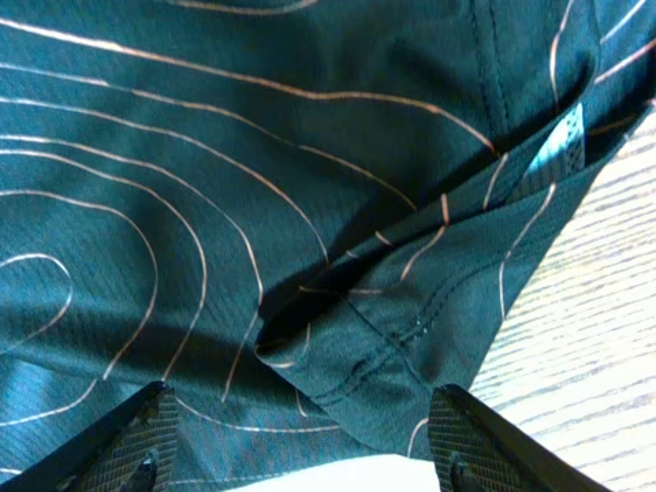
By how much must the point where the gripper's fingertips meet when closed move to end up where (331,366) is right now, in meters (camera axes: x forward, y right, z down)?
(0.017, 0.007, -0.004)

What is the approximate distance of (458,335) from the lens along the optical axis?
11.7 cm

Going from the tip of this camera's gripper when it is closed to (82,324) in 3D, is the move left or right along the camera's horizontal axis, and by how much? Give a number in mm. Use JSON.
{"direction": "left", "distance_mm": 57}

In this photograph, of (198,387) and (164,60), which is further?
(198,387)

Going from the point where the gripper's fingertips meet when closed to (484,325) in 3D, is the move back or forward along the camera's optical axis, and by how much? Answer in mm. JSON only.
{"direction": "forward", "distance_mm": 24}

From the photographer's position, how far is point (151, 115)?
9.3 cm

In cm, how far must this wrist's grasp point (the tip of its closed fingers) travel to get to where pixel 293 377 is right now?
1.7

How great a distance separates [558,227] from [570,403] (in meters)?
0.062

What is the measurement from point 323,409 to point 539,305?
2.52 inches

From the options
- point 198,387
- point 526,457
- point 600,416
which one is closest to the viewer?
point 526,457

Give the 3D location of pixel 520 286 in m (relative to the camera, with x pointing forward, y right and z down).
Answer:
(0.115, 0.048, 0.010)

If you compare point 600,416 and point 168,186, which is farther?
point 600,416

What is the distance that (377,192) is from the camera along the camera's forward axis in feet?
0.340

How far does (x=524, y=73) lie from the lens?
3.70 inches

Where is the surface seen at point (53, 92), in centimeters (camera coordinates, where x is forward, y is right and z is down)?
(8.9, -5.7, -3.2)

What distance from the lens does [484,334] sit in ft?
0.392

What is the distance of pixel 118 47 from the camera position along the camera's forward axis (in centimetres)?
8.6

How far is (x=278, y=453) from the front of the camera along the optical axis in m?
0.132

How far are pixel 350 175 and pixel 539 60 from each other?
0.148 ft

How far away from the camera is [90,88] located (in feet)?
0.292

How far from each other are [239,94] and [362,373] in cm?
7.3

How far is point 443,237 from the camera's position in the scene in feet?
0.340

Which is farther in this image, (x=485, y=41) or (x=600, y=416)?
(x=600, y=416)

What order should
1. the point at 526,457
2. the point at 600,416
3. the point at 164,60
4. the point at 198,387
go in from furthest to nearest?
the point at 600,416, the point at 198,387, the point at 164,60, the point at 526,457

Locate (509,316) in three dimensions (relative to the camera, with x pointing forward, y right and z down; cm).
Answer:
(12.2, 4.8, 1.9)

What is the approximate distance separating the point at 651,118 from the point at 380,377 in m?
0.086
